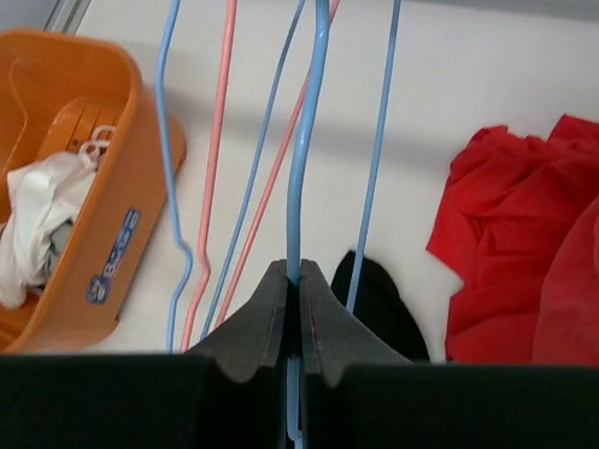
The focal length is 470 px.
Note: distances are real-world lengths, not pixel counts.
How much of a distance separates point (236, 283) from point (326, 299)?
0.495 metres

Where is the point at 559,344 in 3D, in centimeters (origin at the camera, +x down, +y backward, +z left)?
(7.1, -27.5, -15.2)

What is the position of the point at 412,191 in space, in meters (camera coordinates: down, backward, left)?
(-0.040, -0.575, -0.138)

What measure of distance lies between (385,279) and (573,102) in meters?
0.311

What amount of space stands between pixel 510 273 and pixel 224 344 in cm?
47.0

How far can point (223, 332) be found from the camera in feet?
0.295

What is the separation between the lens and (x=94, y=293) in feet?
1.785

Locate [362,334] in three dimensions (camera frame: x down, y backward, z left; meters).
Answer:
(0.021, -0.090, -0.012)

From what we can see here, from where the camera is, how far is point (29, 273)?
1.879ft

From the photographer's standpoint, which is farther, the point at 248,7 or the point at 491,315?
the point at 248,7

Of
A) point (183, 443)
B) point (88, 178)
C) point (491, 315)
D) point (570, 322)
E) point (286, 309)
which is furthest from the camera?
point (88, 178)

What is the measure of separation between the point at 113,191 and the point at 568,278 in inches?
17.41

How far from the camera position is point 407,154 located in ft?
1.935

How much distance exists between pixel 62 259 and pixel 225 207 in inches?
8.74

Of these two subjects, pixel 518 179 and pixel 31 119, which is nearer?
pixel 518 179

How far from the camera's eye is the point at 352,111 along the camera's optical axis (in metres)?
0.625

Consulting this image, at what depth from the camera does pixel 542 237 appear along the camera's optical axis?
1.583ft

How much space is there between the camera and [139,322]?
621 millimetres

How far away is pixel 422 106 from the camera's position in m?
0.602

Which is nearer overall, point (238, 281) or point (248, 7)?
point (238, 281)

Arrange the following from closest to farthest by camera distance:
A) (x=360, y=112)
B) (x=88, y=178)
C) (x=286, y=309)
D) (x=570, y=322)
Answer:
(x=286, y=309), (x=570, y=322), (x=88, y=178), (x=360, y=112)

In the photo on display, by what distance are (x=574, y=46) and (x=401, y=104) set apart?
22.0 centimetres

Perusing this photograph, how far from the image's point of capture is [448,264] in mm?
536
